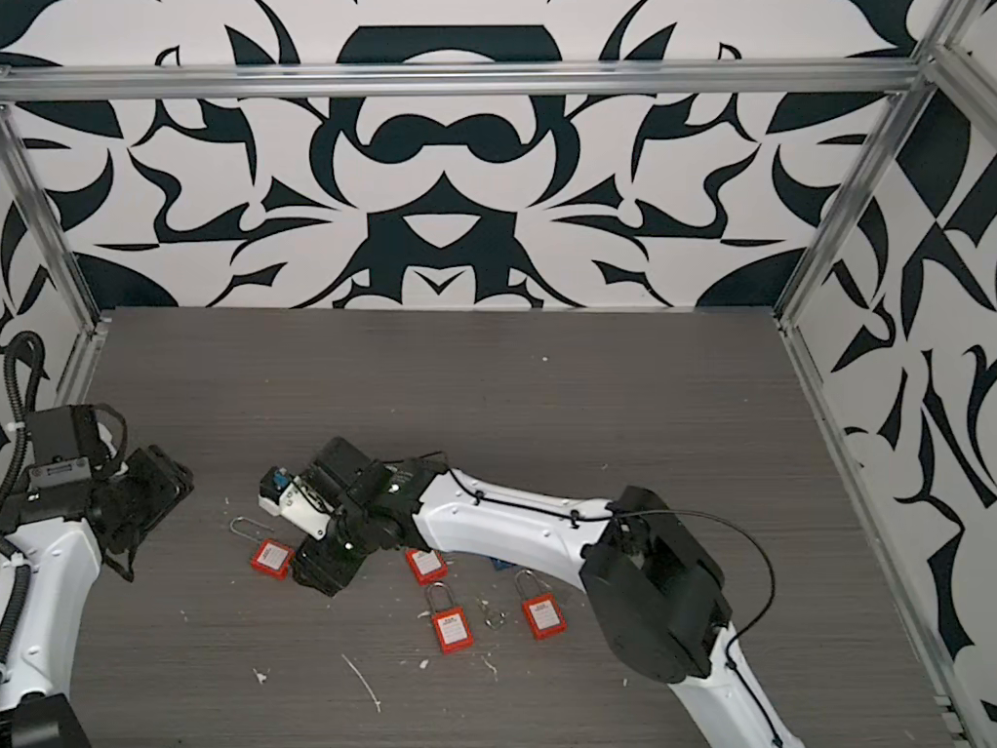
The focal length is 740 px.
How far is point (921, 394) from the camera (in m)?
0.964
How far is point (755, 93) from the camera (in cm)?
100.1
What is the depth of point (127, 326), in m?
1.251
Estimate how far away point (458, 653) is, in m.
0.877
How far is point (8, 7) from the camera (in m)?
0.903
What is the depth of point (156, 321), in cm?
125.7
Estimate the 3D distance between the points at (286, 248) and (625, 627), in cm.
83.3
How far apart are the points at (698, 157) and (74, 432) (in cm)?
90.6
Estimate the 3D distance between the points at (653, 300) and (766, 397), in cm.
25.1
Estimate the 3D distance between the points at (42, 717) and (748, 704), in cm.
52.6
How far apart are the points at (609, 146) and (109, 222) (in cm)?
76.4
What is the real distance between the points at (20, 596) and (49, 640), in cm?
4.6
